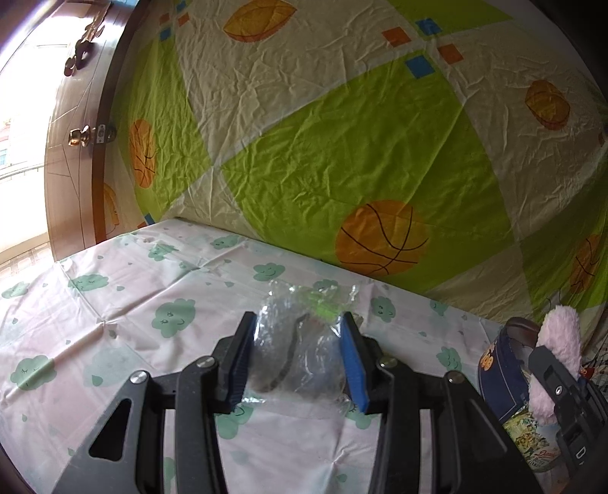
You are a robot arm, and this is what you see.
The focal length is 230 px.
How far is the surface at (x=331, y=204) to the surface at (x=178, y=235)? Round it.
30 centimeters
How far is the surface at (x=436, y=244) to the surface at (x=279, y=188)? Round it.
27 centimeters
How far is the surface at (x=319, y=65) to the surface at (x=149, y=382)? Round it.
41 centimeters
